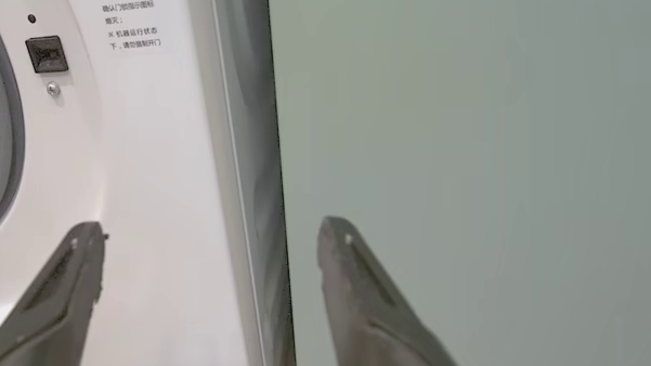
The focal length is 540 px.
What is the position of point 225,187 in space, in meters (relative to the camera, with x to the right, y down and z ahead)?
(-0.063, 0.004, 0.334)

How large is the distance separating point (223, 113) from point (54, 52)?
0.359 ft

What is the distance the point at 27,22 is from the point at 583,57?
30.0cm

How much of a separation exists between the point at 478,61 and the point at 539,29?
30 mm

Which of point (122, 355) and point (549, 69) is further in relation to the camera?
point (122, 355)

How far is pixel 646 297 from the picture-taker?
1.268 feet

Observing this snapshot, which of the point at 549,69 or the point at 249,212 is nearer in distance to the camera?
the point at 549,69

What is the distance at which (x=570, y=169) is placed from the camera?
32.7cm

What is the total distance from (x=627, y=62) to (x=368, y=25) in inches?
4.98

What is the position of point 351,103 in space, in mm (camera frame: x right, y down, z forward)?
(13, -43, 300)

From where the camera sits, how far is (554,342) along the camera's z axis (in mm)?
413

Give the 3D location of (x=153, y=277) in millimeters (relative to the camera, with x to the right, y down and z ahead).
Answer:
(-125, 71, 374)

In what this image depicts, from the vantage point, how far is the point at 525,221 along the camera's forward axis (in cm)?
34.9

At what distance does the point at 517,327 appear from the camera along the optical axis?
0.405 meters

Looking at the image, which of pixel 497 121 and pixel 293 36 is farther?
pixel 497 121

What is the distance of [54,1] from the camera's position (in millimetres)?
271

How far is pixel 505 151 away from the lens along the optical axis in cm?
32.0

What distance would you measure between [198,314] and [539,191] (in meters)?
0.243

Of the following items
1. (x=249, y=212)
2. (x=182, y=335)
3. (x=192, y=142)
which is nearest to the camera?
(x=192, y=142)

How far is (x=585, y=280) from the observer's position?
0.378 metres

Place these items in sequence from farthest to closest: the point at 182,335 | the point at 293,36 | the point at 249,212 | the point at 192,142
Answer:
the point at 182,335 → the point at 249,212 → the point at 192,142 → the point at 293,36

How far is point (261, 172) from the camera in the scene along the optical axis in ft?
1.161

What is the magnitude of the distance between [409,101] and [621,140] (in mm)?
113
